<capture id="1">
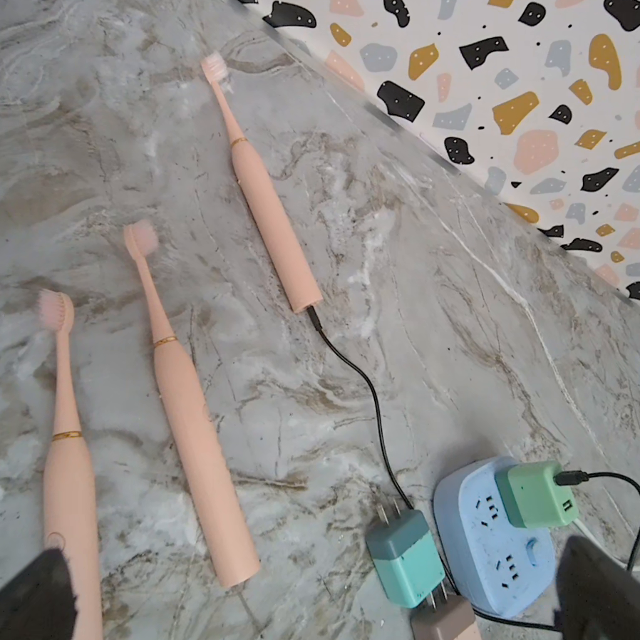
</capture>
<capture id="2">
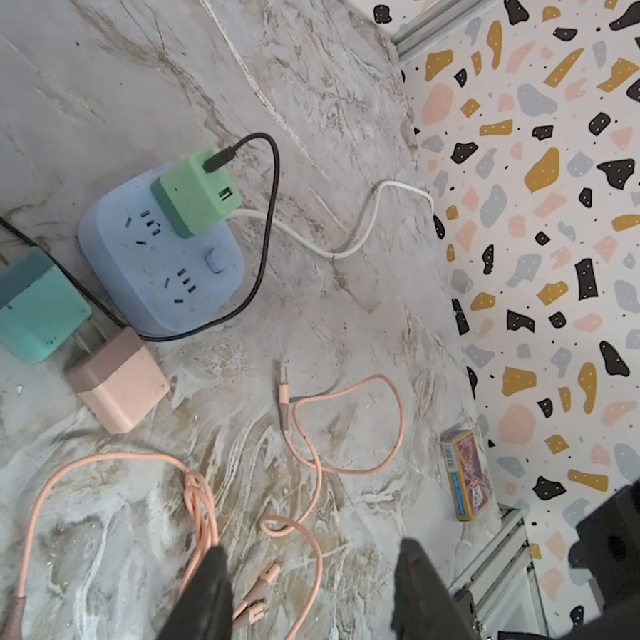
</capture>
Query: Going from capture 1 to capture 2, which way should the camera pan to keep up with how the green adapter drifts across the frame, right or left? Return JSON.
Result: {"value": "left"}
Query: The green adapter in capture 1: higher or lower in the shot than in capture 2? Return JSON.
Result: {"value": "lower"}
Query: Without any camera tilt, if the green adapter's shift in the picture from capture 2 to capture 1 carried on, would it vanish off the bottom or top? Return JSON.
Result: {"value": "bottom"}
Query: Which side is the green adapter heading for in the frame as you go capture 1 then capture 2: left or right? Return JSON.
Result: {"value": "left"}
